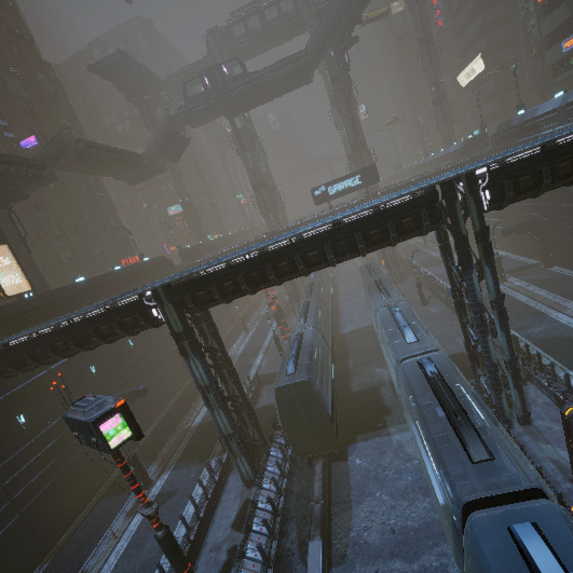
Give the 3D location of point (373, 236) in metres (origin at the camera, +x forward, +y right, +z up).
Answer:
(14.22, 3.61, 2.00)

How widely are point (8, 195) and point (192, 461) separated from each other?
26.7 m

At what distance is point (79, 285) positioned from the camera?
30.0 metres

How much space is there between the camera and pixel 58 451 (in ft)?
72.8

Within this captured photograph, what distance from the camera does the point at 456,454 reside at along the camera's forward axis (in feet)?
35.1

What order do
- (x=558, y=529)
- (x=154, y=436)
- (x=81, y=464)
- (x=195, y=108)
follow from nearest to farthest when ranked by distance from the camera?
(x=558, y=529) → (x=81, y=464) → (x=154, y=436) → (x=195, y=108)

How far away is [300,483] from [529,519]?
12.9m

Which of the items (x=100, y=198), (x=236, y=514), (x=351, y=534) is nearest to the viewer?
(x=351, y=534)

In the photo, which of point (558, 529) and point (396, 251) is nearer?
point (558, 529)

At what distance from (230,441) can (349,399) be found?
10622 millimetres

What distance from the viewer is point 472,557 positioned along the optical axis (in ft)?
26.4

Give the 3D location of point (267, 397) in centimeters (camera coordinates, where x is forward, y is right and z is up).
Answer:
(2795, -155, -920)

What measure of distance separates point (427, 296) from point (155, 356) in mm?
29146

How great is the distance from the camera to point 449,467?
1069 cm

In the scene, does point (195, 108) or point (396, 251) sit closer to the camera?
point (195, 108)

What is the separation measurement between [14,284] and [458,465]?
47333 millimetres

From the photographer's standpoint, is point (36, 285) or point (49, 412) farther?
point (36, 285)

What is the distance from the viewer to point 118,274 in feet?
115

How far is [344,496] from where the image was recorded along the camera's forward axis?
16.9 m

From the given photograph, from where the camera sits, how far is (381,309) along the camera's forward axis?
23.8m

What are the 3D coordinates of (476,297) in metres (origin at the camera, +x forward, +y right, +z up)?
(14.62, 8.17, -0.49)

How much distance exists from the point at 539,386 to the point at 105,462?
28925 millimetres

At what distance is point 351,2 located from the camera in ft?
137
